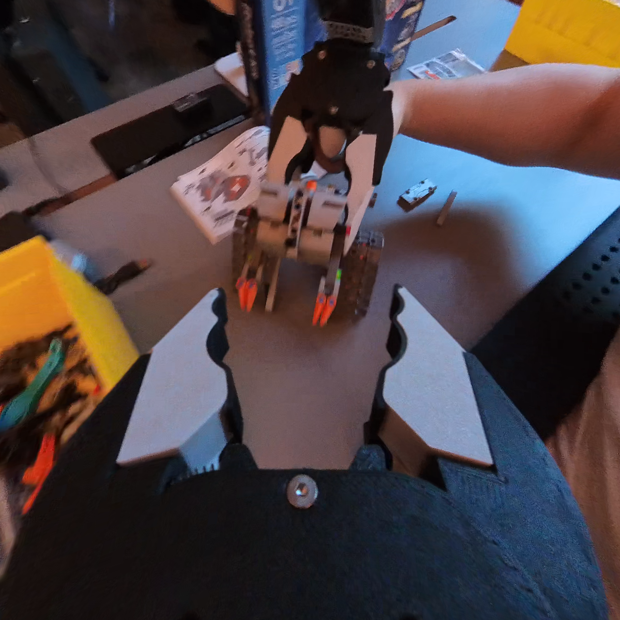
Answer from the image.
I want to know how far the grey table near (302,376) is from the camera. (Unit: inches) Round it. -> 11 inches
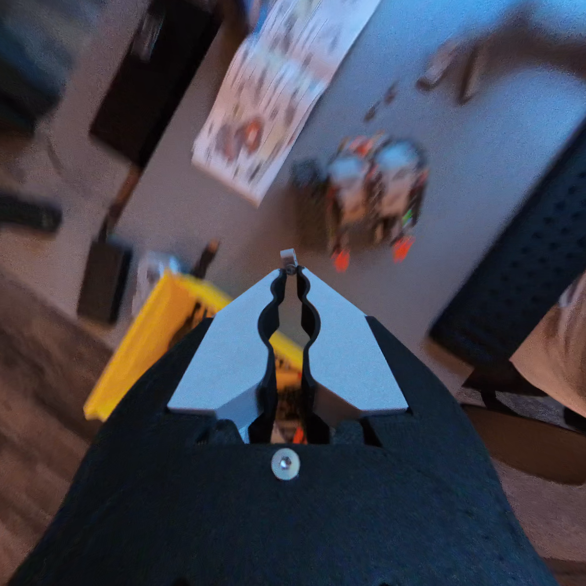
I want to know how far the partly built model near (374,193) is from the camera. (Unit: inches) Round it. -> 8 inches
